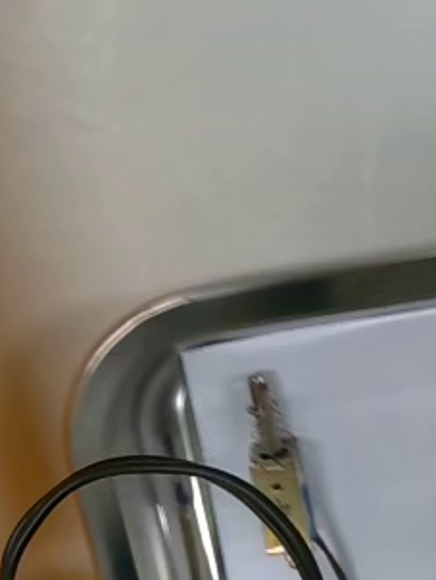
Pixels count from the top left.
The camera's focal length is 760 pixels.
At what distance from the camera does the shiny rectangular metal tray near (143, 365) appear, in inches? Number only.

7.3

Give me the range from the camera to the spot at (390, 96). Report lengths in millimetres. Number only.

199

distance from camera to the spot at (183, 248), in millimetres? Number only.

205

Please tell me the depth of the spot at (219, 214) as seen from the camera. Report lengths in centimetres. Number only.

20.3

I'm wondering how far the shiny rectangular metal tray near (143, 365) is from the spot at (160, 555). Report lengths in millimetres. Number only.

60

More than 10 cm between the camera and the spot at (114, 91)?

yes

